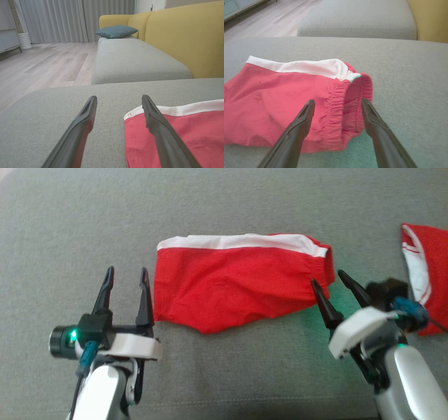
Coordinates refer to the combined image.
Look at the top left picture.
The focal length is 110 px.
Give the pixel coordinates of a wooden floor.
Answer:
[27,67]

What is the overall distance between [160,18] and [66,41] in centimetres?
314.5

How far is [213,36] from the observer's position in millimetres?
509

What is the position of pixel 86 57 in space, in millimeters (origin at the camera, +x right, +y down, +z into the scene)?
(-448, -476, 2084)

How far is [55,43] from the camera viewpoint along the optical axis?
137.08 inches

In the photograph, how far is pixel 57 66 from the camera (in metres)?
1.695

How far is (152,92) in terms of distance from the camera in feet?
1.126

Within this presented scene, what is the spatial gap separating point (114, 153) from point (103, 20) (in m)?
2.834

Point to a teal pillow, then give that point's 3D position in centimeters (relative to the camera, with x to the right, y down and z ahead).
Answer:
(116, 31), at (6.7, -70.5, 156.4)

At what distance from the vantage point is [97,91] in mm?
376

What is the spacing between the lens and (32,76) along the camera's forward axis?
142.2 cm

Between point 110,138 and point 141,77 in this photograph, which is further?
point 141,77

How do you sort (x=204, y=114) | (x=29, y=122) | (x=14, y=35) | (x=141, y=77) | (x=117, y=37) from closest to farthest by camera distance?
(x=204, y=114) → (x=29, y=122) → (x=141, y=77) → (x=117, y=37) → (x=14, y=35)

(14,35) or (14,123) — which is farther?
(14,35)

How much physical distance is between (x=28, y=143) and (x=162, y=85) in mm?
391

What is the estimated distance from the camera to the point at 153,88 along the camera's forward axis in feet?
1.203

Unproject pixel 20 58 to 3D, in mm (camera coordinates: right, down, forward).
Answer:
(-1691, -477, 2168)

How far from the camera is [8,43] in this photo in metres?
2.232

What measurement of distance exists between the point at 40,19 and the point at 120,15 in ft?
7.564
